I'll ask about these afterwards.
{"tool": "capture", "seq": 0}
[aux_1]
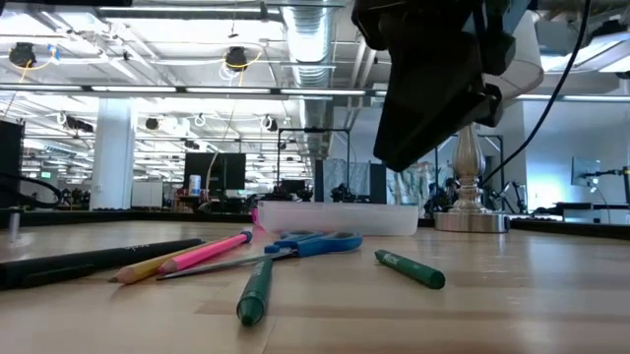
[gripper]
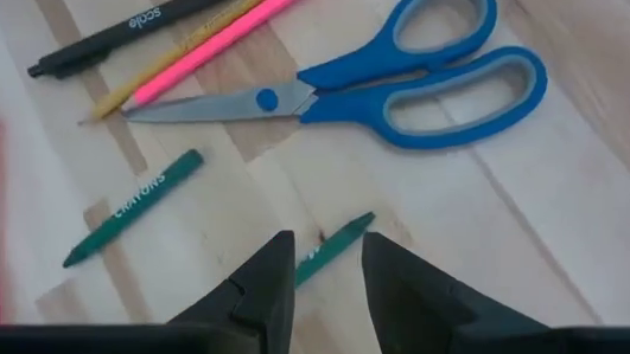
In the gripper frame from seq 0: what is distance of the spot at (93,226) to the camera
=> 18.9 centimetres.
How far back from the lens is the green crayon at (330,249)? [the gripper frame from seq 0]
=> 17.1 centimetres.
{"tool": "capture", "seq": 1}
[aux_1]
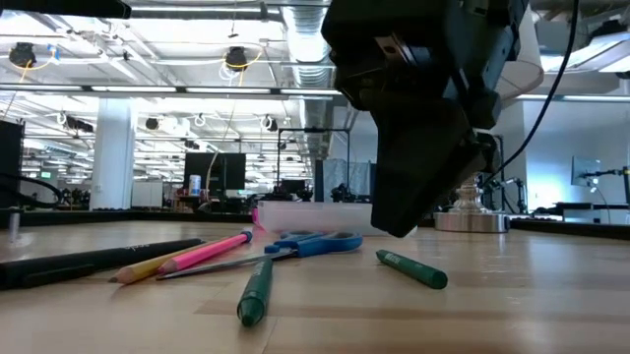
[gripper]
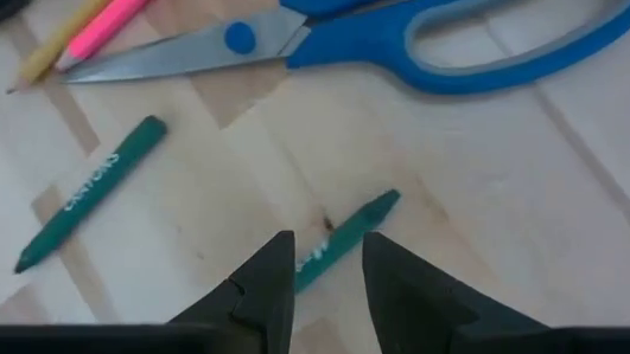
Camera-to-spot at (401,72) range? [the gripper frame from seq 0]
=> 17.4 centimetres.
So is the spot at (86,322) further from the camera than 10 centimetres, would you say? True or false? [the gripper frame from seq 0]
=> True.
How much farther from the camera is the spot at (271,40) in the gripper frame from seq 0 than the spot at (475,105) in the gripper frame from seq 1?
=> 6.9 centimetres.
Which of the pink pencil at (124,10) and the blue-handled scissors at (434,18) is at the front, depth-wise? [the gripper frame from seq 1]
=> The blue-handled scissors.
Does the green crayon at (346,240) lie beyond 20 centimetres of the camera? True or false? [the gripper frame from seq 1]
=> False.
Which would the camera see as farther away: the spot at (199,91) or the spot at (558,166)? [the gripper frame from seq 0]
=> The spot at (199,91).
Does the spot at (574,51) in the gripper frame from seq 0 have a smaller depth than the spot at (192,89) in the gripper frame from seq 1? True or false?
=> False.
